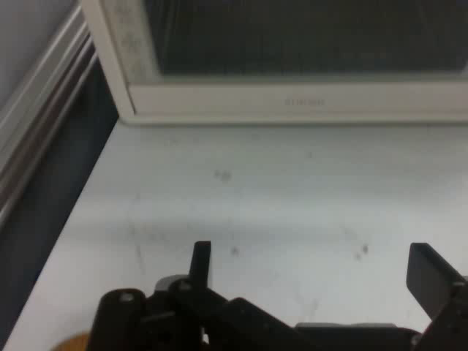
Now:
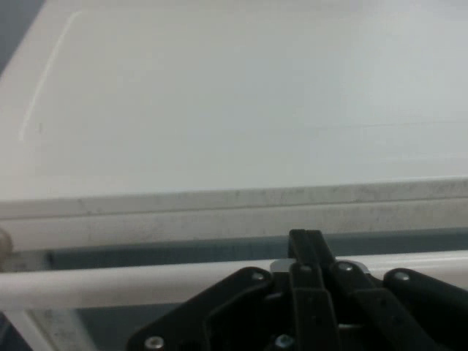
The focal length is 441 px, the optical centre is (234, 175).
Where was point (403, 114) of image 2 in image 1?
out of view
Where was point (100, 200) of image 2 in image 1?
out of view
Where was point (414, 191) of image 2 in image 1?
out of view
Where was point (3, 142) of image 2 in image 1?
out of view
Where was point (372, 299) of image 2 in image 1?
on the gripper
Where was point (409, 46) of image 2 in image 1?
out of view
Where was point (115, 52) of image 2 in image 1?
out of view
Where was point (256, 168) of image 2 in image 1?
out of view
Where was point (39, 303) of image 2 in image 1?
out of view
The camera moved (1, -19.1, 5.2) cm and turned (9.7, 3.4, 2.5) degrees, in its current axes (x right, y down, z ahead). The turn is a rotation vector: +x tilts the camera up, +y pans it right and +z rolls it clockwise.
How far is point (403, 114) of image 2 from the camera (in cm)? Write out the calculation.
Match in image 1: out of view, so can't triangulate
Estimated depth ≈ 33.6 cm
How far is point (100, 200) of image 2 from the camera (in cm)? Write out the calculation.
Match in image 1: out of view, so can't triangulate
Estimated depth ≈ 28.6 cm
